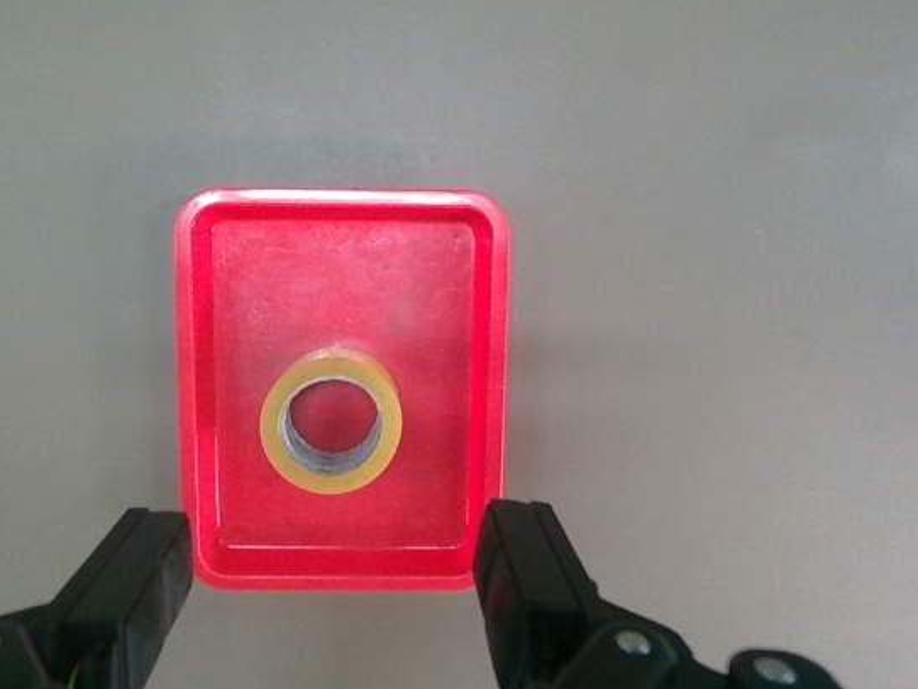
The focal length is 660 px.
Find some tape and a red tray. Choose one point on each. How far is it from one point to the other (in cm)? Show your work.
Tape: at (314, 469), depth: about 52.0 cm
Red tray: at (388, 281), depth: about 54.8 cm
Difference in the image plane: about 16.2 cm
Depth difference = 54.8 - 52.0 = 2.8 cm
Total distance = sqrt(difference in the image plane^2 + depth difference^2) = sqrt(16.2^2 + 2.8^2) = 16.4 cm
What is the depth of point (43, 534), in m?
0.573
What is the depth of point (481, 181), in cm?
54.0
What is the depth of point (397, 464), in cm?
56.7
